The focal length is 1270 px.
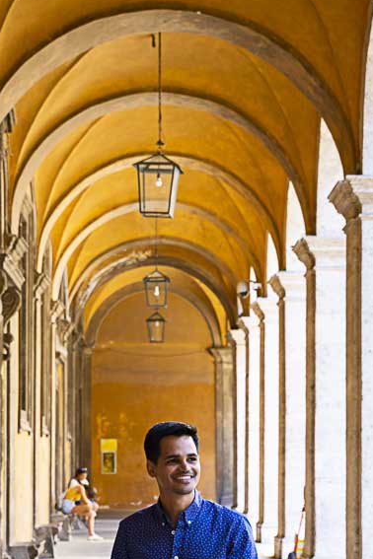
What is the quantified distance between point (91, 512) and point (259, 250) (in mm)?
5500

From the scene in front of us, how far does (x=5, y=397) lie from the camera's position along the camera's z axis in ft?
44.8

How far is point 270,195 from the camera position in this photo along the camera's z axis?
19.2 m

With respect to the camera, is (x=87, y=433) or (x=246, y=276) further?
(x=87, y=433)

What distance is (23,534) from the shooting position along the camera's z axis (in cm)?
1585

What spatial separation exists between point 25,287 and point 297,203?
4.21m

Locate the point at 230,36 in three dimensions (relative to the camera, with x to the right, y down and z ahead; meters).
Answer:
(0.45, -2.45, 13.19)

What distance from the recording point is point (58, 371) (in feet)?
83.6

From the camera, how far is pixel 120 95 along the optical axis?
16.4 meters

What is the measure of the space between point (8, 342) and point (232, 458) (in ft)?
66.5

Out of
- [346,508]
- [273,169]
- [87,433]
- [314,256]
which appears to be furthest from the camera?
[87,433]

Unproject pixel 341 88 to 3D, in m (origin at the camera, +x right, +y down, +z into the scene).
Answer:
(1.42, -1.73, 11.80)

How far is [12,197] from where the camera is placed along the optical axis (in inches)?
580

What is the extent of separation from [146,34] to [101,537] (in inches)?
399

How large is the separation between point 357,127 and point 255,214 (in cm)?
1091

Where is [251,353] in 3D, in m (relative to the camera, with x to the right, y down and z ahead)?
(1.23, 1.41, 24.24)

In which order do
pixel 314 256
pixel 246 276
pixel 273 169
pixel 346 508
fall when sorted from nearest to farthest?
1. pixel 346 508
2. pixel 314 256
3. pixel 273 169
4. pixel 246 276

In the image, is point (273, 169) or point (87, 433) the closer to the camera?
point (273, 169)

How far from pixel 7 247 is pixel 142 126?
6.38 metres

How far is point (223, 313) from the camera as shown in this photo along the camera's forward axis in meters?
34.9

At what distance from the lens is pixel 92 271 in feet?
100

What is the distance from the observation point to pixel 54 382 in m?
23.0

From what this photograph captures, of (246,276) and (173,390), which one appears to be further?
(173,390)
